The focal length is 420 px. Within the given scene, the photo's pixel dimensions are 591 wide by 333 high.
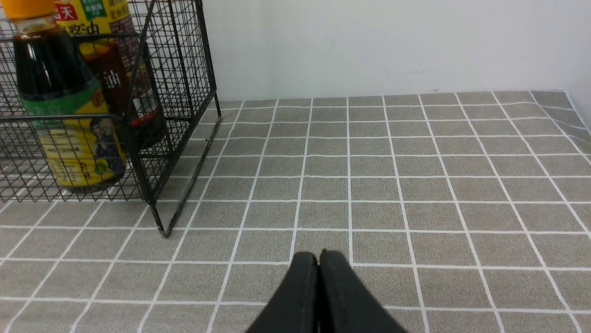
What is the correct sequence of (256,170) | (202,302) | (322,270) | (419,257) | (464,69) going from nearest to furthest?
(322,270) < (202,302) < (419,257) < (256,170) < (464,69)

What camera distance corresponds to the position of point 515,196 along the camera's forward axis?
392 millimetres

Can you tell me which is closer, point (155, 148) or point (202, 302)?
point (202, 302)

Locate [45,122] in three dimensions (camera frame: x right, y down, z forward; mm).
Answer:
(-193, -39, 314)

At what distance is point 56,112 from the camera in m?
0.314

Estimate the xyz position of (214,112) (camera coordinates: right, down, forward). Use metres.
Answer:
(-0.123, -0.084, 0.571)

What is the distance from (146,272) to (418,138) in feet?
1.055

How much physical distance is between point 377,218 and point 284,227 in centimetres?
8.4

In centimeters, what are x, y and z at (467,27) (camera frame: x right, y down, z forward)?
(20.5, -18.5, 53.1)

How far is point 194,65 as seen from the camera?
1.619ft

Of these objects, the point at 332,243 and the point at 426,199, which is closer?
the point at 332,243

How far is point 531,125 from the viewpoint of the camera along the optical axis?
19.48 inches

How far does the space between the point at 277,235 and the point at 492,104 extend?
0.352m

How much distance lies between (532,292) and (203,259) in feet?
0.826

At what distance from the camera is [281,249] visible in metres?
0.352

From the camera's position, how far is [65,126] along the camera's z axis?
320mm

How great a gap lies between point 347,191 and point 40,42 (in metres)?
0.280

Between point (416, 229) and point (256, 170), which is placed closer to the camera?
point (416, 229)

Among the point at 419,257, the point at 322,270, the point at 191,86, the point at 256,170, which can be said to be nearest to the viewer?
the point at 322,270

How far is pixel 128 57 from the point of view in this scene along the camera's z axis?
36.7cm

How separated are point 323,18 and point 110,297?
399 mm

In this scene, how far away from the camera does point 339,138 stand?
0.496 metres

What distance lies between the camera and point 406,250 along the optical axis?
0.343 metres
